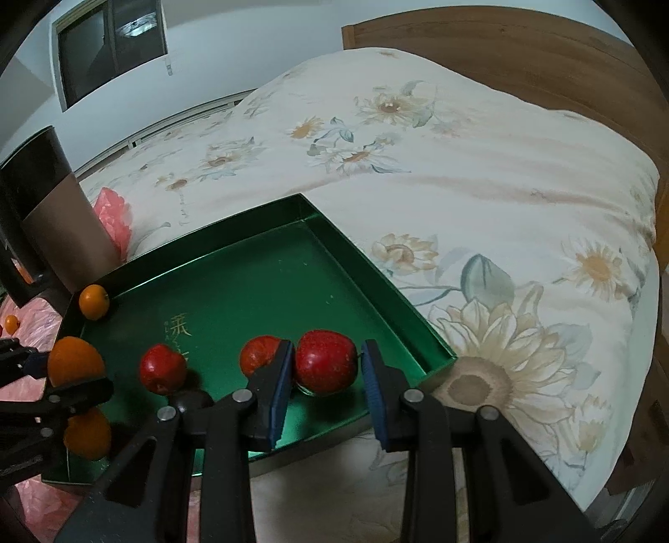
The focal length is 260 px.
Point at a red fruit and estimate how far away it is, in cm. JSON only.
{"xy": [326, 357], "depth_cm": 10.5}
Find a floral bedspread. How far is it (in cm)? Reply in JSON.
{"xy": [509, 215], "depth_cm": 21.4}
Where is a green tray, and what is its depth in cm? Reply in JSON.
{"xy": [275, 268], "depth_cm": 22.1}
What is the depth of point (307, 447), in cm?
9.8
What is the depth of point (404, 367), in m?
0.143
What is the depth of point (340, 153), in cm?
37.5
